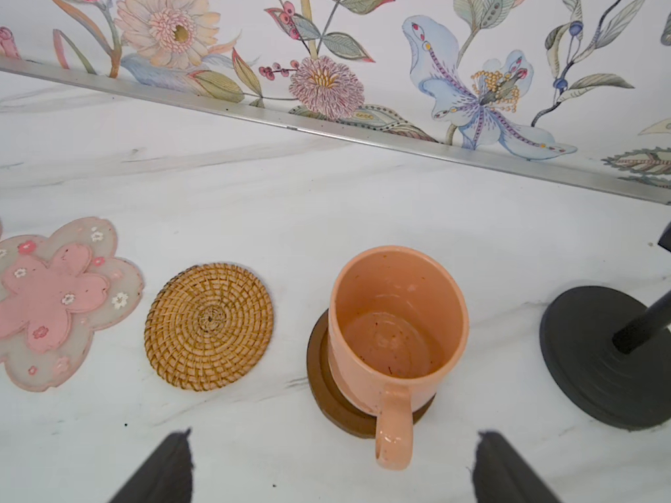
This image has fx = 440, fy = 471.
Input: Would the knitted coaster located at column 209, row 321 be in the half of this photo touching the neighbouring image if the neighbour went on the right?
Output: no
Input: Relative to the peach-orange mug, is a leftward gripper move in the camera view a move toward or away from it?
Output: away from
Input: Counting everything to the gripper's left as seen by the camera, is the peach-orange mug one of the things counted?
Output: no
